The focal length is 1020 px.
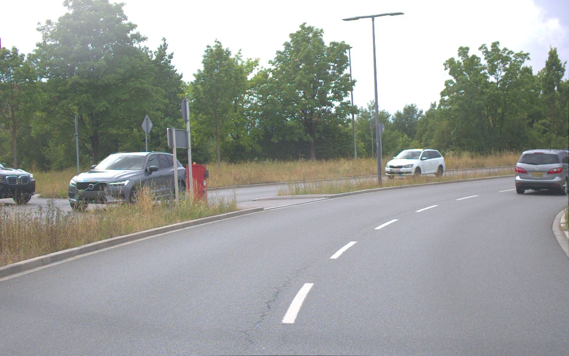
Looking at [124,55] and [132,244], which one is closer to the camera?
[132,244]

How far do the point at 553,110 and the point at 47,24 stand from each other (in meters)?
34.4

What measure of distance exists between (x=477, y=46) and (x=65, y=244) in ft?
214

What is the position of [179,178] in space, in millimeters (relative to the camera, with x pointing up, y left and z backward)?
(-90, 2513, -24706)

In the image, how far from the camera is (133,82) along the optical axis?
62485mm

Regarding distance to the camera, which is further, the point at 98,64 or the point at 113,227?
the point at 98,64

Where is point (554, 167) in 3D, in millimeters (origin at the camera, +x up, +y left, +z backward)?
(231, -9326, -34801)

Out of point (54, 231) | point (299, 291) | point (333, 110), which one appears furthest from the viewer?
point (333, 110)

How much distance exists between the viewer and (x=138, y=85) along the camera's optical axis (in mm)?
61688

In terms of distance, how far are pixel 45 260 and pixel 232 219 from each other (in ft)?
32.0

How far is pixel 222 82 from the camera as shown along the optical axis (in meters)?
59.9

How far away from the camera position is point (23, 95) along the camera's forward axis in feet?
183

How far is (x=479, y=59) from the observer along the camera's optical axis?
76831 millimetres

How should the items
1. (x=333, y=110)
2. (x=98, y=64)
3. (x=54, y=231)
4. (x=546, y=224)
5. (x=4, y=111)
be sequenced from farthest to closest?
(x=333, y=110) → (x=98, y=64) → (x=4, y=111) → (x=546, y=224) → (x=54, y=231)

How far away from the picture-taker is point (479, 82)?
2892 inches

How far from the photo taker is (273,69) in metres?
72.7

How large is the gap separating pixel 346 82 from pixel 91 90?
19.1 meters

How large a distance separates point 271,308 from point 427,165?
4121cm

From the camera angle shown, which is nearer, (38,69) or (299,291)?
(299,291)

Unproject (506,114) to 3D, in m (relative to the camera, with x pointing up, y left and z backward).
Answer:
(4.35, -16.32, -74.03)

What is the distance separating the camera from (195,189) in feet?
86.7

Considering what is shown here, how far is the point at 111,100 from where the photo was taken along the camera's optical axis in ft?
201

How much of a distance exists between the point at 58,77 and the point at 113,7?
551cm
